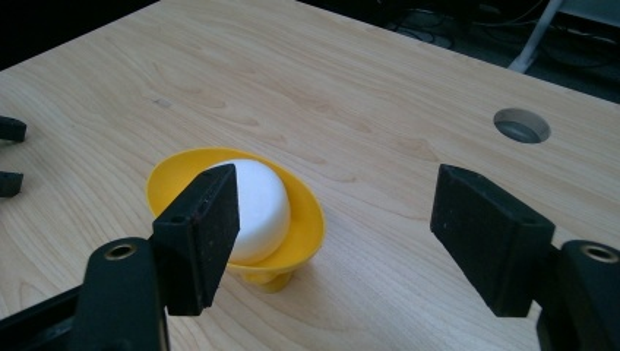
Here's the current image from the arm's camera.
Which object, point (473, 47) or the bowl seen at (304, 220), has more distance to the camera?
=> point (473, 47)
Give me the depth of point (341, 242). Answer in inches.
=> about 9.3 in
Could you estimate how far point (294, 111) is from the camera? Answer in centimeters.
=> about 33.0 cm
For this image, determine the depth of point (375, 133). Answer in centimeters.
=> about 30.5 cm
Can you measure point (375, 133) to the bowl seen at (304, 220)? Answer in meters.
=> about 0.142 m
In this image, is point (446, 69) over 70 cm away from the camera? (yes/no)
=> no
